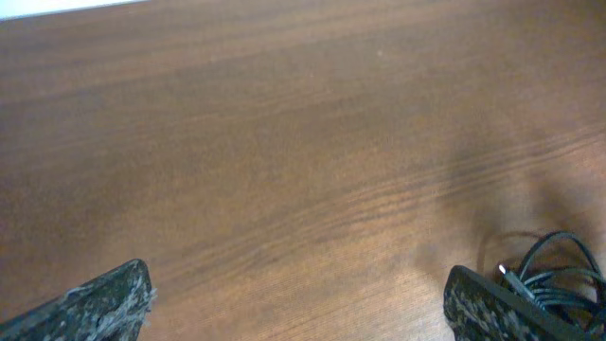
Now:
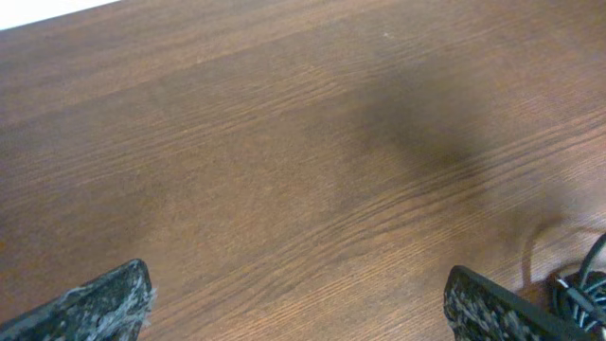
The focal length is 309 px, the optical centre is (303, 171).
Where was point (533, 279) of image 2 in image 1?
[485, 270]
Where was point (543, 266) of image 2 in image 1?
[495, 262]
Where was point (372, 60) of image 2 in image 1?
[365, 74]
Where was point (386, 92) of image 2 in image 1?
[375, 103]
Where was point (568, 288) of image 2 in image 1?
[506, 273]
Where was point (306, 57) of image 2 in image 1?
[307, 66]
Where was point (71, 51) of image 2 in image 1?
[99, 39]
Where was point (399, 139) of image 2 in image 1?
[381, 144]
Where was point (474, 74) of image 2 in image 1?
[453, 95]
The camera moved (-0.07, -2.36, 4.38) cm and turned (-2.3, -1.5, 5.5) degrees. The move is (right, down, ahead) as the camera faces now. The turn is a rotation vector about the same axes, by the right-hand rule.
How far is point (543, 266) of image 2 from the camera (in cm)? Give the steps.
Match in image 1: (495, 262)
Lens distortion: small
With the camera's turn undone = (495, 262) rotated by (2.3, 1.5, -5.5) degrees = (512, 231)
Shift in y = 231 − 266 = -35 px
Pixels from centre = 231 − 171 = 60 px
Depth = (focal length × move down − pixels from centre × move ahead) ÷ shift = (309 × (-2.36) − 60 × 4.38) ÷ (-35) = (-729.24 − 262.8) ÷ (-35) = -992.04 ÷ (-35) = 28.3 cm
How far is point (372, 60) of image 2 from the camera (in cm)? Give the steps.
Match in image 1: (365, 74)
Lens distortion: small
With the camera's turn undone = (365, 74) rotated by (2.3, 1.5, -5.5) degrees = (364, 54)
Shift in x = 364 − 372 = -8 px, too small to triangulate
Depth ≈ 37.7 cm
